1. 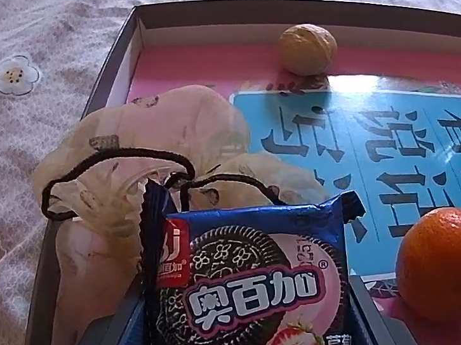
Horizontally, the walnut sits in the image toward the right.
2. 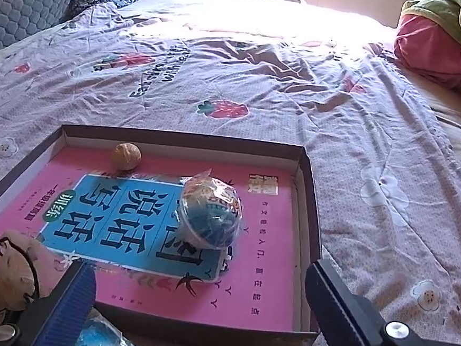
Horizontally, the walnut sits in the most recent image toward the left.
